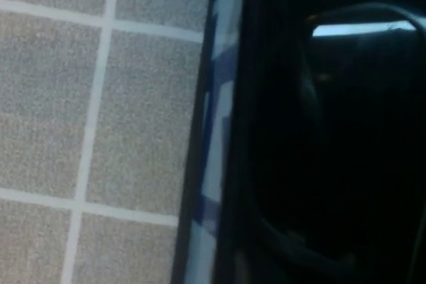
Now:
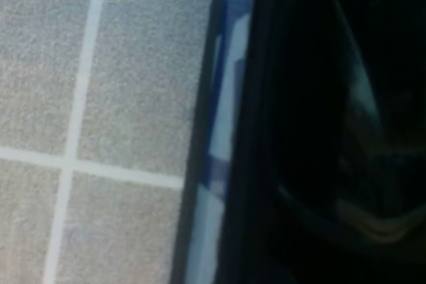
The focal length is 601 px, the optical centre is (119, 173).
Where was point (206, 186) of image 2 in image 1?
[200, 223]
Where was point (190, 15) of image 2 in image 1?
[183, 76]
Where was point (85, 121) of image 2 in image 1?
[92, 168]
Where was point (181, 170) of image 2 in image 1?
[178, 210]
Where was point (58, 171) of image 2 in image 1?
[69, 212]
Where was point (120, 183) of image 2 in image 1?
[124, 222]
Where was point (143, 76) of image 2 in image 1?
[143, 129]
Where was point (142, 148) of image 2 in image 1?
[143, 191]
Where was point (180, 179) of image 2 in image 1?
[177, 217]
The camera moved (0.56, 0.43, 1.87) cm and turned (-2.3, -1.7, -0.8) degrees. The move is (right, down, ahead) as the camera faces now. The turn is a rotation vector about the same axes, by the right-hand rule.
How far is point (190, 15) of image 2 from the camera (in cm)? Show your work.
Match in image 1: (183, 76)
Lens distortion: small
Corrected for the turn = (183, 76) rotated by (2.3, 1.7, 0.8) degrees = (203, 52)
Disparity in y = 52 - 15 = 37 px
Pixels from centre = 52 - 173 = -121 px
Depth = (focal length * move down - pixels from centre * move ahead) / disparity = (601 * 0.43 - (-121) * 1.87) / 37 = (258.43 - (-226.27)) / 37 = 484.7 / 37 = 13.1 cm
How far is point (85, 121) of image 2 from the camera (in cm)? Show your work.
Match in image 1: (92, 168)
Lens distortion: small
Corrected for the turn = (92, 168) rotated by (2.3, 1.7, 0.8) degrees = (110, 144)
Disparity in x = 110 - 85 = 25 px
Pixels from centre = 110 - 119 = -9 px
Depth = (focal length * move right - pixels from centre * move ahead) / disparity = (601 * 0.56 - (-9) * 1.87) / 25 = (336.56 - (-16.83)) / 25 = 353.39 / 25 = 14.1 cm
